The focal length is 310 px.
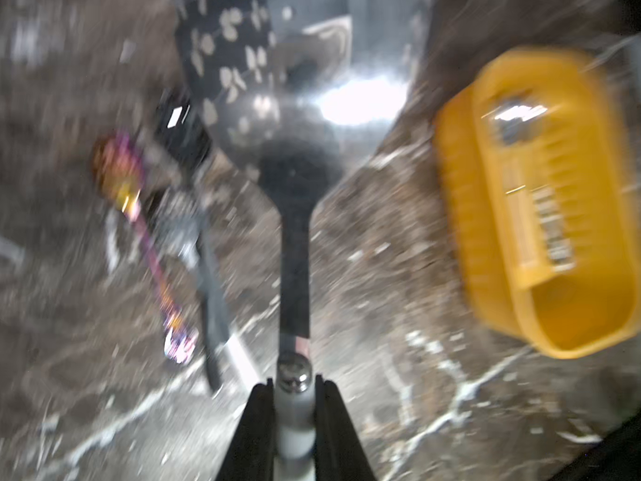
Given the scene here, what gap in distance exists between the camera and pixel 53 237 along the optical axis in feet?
0.65

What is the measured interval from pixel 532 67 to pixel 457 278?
213 mm

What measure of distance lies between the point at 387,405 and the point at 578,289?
239mm

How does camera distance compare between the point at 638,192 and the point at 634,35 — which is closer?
the point at 638,192

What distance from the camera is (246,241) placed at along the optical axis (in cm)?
25.1

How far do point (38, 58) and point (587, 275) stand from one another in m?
0.53

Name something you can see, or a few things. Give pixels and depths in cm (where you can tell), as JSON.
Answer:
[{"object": "yellow storage box", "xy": [462, 198], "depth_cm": 30.6}, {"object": "steel spoon", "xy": [307, 105]}]

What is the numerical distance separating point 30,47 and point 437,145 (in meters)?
0.35

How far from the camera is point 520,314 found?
0.27 m

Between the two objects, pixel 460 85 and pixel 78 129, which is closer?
pixel 78 129

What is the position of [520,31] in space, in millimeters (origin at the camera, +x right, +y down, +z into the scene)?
(246, -244, 403)

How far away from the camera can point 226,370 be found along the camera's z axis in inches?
9.44

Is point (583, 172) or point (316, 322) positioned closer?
point (316, 322)

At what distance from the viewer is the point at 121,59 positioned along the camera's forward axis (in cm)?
21.9

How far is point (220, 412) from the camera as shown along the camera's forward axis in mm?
237

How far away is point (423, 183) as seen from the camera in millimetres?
326

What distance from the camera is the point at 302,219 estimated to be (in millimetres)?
93

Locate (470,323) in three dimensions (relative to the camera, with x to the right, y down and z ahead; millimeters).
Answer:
(147, 76, 338)
